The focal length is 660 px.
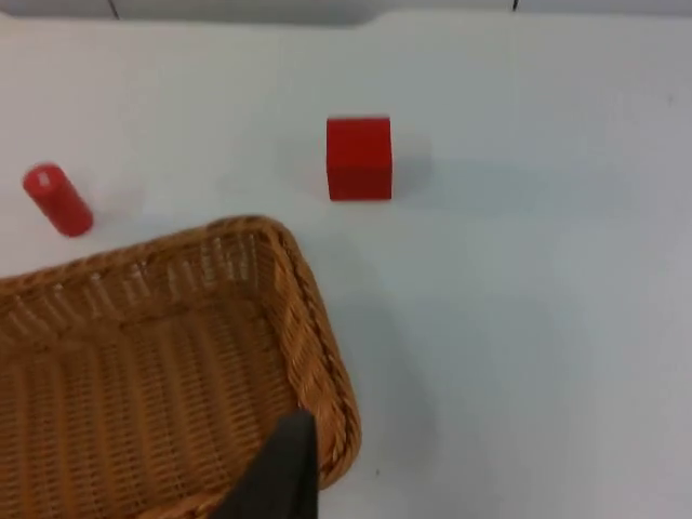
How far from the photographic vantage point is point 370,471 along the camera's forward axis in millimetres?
417

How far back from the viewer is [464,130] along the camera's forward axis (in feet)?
1.869

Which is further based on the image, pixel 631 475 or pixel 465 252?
pixel 465 252

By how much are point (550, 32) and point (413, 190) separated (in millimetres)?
235

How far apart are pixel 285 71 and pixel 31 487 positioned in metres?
0.408

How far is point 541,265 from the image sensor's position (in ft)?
1.619

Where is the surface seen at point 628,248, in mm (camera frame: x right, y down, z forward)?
(213, -23, 499)

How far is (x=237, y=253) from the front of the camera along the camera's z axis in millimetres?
462

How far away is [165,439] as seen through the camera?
420mm

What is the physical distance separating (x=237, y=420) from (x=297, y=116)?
0.940 feet

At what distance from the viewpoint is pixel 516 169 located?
0.544m

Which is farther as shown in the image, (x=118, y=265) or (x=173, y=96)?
(x=173, y=96)

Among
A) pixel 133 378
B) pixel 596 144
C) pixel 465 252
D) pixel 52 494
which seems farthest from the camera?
pixel 596 144

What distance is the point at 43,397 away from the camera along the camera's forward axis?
439 mm

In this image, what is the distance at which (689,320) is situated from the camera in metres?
0.464

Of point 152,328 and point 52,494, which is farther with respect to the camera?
point 152,328

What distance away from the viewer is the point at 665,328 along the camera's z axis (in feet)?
1.515

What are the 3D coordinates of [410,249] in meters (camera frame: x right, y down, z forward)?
(0.050, -0.022, 0.506)

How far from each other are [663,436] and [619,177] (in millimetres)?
215

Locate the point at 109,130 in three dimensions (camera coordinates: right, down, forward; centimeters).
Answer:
(-20.7, -13.1, 58.5)

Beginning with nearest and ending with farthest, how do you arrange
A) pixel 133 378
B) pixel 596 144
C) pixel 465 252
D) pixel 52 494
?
pixel 52 494 < pixel 133 378 < pixel 465 252 < pixel 596 144

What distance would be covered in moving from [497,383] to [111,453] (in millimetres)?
254

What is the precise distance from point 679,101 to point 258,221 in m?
0.389
